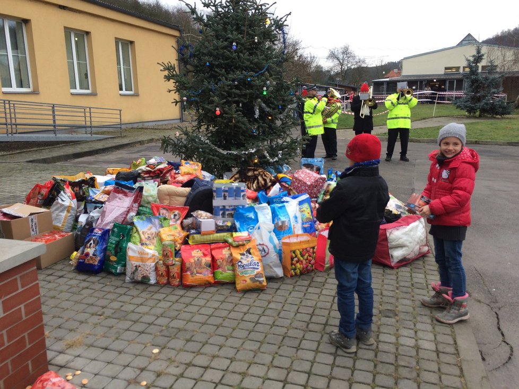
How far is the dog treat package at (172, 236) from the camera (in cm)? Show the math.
Opposite edges: (160, 229), (184, 242)
Physical size ≈ 28.9 cm
Size in pixels = √((184 - 160)² + (242 - 229)²) = 27 px
Focal length ≈ 430 px
Depth = focal length · physical size / size in pixels = 430 · 28.9 / 27 = 460.3 cm
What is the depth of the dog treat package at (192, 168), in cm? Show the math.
Opposite edges: (179, 167), (201, 170)
Physical size ≈ 32.0 cm
Size in pixels = √((201 - 179)² + (170 - 167)²) = 22 px
Depth = focal length · physical size / size in pixels = 430 · 32.0 / 22 = 625.5 cm
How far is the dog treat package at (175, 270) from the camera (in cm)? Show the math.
Opposite edges: (175, 258), (175, 286)
Physical size ≈ 29.1 cm
Size in pixels = 286 - 258 = 28 px
Depth = focal length · physical size / size in pixels = 430 · 29.1 / 28 = 446.9 cm
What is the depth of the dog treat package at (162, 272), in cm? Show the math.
Opposite edges: (161, 260), (162, 285)
Physical size ≈ 25.5 cm
Size in pixels = √((162 - 161)² + (285 - 260)²) = 25 px
Depth = focal length · physical size / size in pixels = 430 · 25.5 / 25 = 438.6 cm
